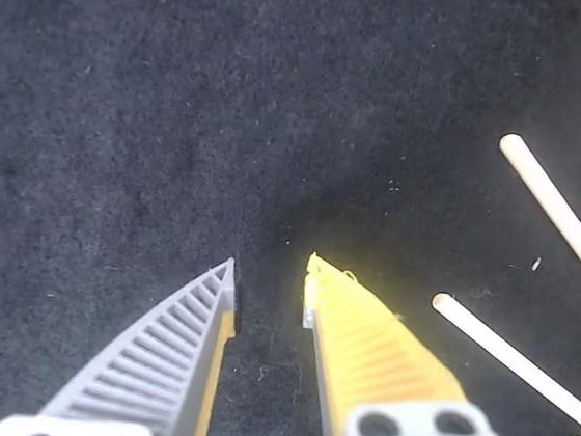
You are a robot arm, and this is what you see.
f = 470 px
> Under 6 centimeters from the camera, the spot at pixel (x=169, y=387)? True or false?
false
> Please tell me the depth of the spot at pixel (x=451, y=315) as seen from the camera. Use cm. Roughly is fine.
The estimated depth of the spot at pixel (x=451, y=315) from the camera is 14 centimeters.
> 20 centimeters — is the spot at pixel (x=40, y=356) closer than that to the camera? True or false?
true
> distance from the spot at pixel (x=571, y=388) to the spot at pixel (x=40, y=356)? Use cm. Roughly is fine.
Taking depth into account, the spot at pixel (x=571, y=388) and the spot at pixel (x=40, y=356) are 16 centimeters apart.
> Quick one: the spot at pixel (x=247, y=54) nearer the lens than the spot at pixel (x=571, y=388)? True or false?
true
